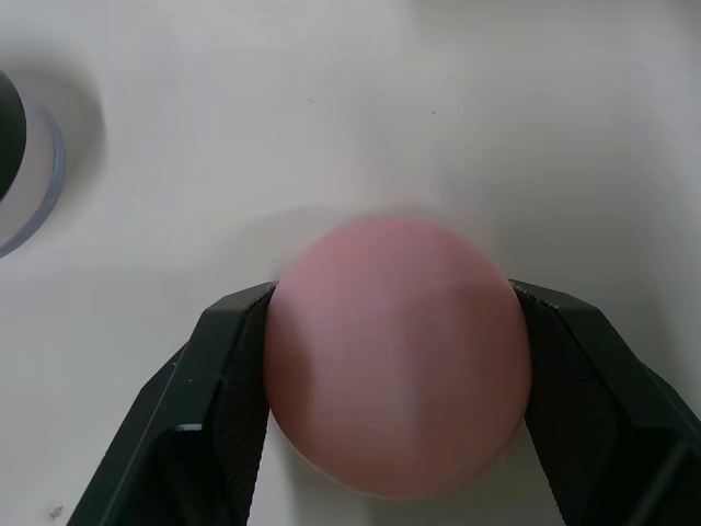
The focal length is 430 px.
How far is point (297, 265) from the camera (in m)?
0.093
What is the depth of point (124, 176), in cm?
11.8
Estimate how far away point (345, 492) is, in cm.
9.3
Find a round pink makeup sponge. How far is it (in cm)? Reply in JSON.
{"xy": [398, 362], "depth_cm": 8.0}
